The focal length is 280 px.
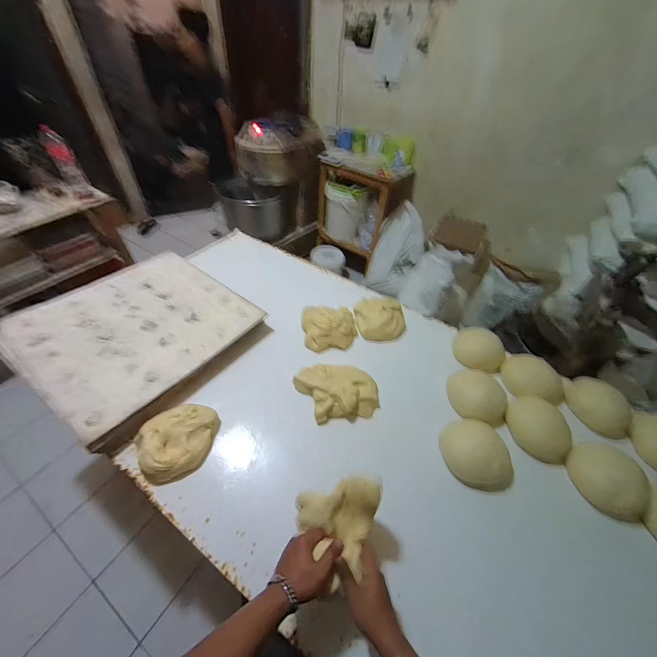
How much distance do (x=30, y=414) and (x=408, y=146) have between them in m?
3.057

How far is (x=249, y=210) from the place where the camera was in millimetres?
2335

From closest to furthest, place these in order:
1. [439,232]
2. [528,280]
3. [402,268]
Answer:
[528,280] → [439,232] → [402,268]

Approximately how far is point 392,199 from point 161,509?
2.362m

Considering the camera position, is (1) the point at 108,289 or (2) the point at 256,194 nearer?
(1) the point at 108,289

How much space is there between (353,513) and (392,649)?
0.187 metres

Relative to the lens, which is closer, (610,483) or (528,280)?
(610,483)

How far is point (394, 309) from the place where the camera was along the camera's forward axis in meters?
1.075

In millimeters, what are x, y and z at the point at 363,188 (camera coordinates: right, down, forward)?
(265, -1050, 2117)

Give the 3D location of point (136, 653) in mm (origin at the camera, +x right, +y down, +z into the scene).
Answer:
(-733, 1241, 1077)

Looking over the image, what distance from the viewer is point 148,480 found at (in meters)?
0.676

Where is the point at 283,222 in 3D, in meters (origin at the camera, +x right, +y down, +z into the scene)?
(-0.409, -0.956, 2.549)

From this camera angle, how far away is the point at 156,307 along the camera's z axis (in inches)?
39.06

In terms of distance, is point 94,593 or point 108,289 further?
point 94,593

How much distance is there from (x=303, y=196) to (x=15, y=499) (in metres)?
2.608

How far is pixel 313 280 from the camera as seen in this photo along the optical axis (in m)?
1.258

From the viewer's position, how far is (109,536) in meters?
1.315

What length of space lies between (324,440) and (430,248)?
1.843 metres

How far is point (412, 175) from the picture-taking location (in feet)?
7.155

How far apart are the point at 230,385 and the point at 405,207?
77.52 inches

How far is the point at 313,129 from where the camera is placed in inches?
95.87

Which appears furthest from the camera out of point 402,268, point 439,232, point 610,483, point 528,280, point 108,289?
point 402,268

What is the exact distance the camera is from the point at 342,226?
95.06 inches
